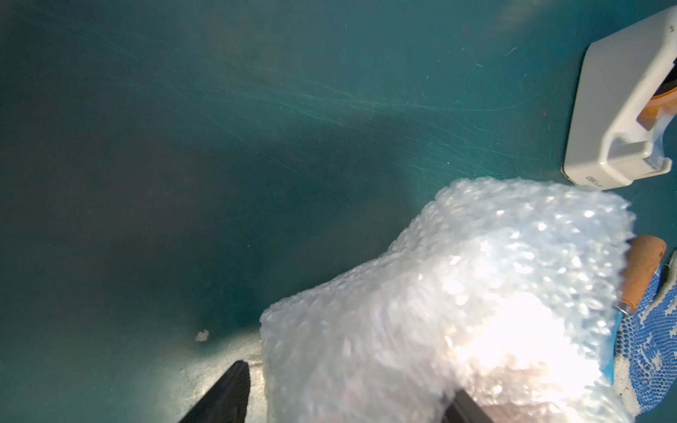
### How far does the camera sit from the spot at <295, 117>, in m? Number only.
0.129

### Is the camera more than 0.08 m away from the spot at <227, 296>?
yes

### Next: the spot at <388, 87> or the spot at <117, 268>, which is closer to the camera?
spot at <117, 268>

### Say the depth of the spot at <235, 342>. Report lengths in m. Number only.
0.123

